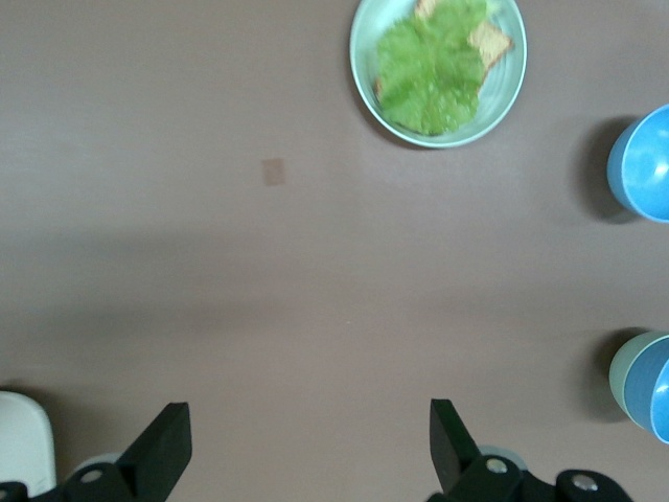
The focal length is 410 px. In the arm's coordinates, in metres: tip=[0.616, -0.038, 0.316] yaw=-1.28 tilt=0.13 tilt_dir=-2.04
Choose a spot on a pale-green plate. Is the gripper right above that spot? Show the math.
Pale-green plate: at (366, 63)
Going straight down, the gripper lands at: (302, 259)
Gap right in the image ≈ 0.078 m
Gap up in the image ≈ 0.219 m
Image right, in the arm's axes = (cos(yaw), sin(yaw)) = (cos(-1.28), sin(-1.28)) = (0.287, -0.958)
Image up, in the arm's axes = (-sin(yaw), cos(yaw)) = (0.958, 0.287)
Move = gap right × image right + gap up × image up = 0.078 × (0.287, -0.958) + 0.219 × (0.958, 0.287) = (0.232, -0.012) m
Goal = tip + move = (0.616, -0.038) + (0.232, -0.012) = (0.848, -0.050) m
Length of the move = √(0.232² + (-0.012)²) = 0.232 m
Lined up (within 0.02 m)? 0.232 ≥ 0.02, so no
